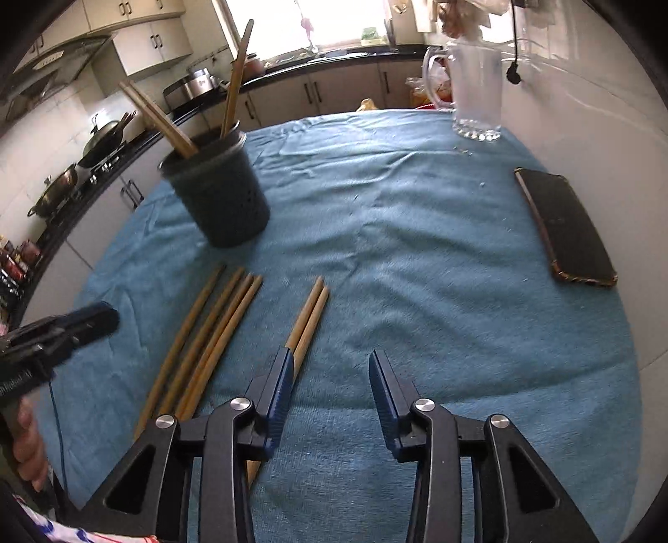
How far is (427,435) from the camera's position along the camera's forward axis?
0.065m

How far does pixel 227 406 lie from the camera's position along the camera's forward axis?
7.4 cm

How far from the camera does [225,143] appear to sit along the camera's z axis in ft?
0.541

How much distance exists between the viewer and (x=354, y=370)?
14.2 cm

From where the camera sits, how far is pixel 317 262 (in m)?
0.198

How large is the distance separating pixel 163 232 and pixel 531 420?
0.424 metres

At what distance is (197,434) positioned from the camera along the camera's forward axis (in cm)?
6.5

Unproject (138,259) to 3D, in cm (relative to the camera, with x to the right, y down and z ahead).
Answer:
(-25.8, -4.0, 27.5)

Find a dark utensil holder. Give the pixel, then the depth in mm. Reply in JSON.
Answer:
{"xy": [219, 192], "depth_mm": 188}

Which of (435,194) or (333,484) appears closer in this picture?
(333,484)

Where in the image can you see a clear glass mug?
[472,92]

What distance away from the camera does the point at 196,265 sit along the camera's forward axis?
232 mm

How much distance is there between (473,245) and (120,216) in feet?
4.090

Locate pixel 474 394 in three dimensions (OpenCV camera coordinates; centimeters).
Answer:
(8.0, 5.8, 11.6)

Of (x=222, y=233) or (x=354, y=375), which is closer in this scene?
(x=354, y=375)

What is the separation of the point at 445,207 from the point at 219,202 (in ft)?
0.649

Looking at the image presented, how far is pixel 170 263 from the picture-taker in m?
0.246

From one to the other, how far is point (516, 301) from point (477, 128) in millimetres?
293

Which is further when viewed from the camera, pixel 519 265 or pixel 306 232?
pixel 306 232

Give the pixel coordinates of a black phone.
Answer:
(564, 226)

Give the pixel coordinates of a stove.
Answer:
(102,169)
